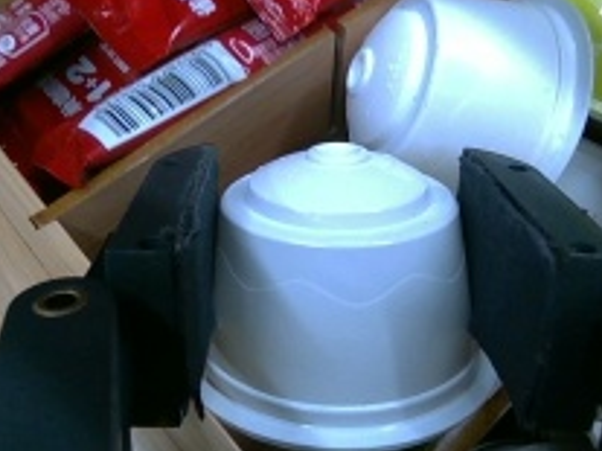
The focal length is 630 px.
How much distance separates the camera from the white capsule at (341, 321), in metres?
0.078 m.

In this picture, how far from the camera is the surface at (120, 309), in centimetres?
6.8 cm.

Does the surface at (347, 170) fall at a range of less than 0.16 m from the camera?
Yes.

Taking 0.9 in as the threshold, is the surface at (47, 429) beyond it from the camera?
Yes.

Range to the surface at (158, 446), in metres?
0.087 m.

